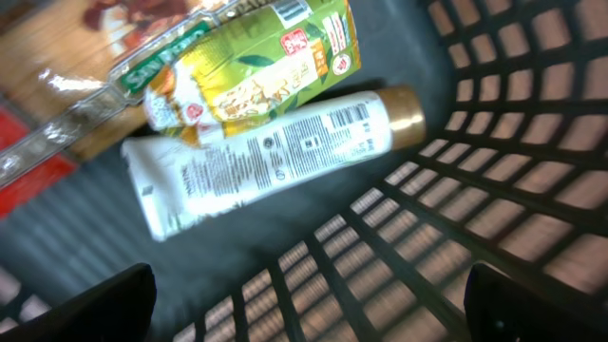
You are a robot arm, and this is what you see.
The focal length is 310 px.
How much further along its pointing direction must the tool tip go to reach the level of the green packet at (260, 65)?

11.5 centimeters

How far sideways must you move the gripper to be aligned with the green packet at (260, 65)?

left: 2.5 centimeters

